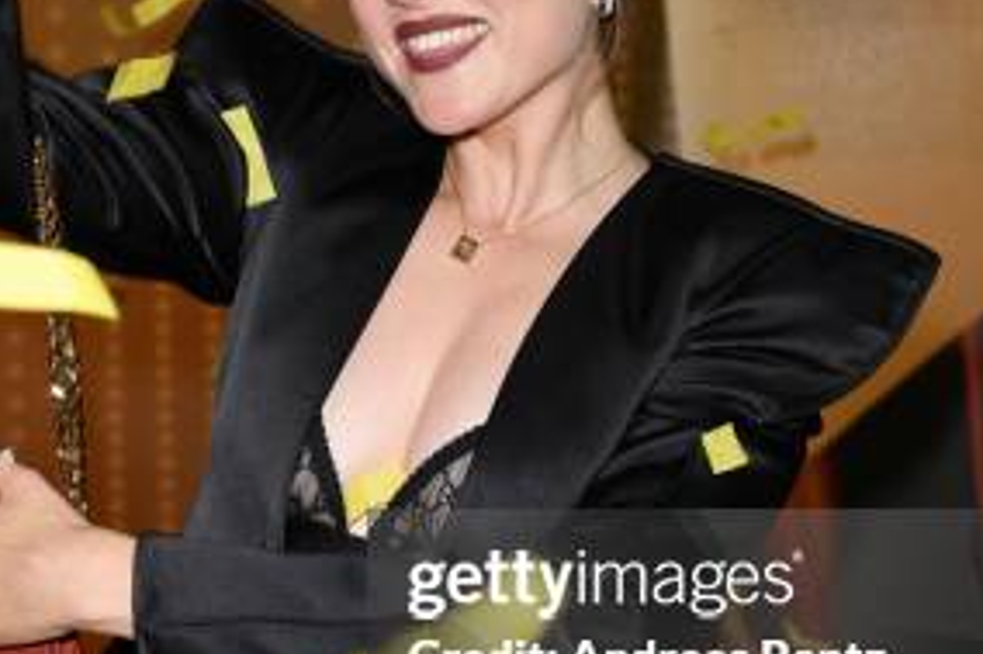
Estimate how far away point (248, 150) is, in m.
2.057
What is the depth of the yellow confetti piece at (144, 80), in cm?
207.4
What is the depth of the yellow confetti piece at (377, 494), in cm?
185.4
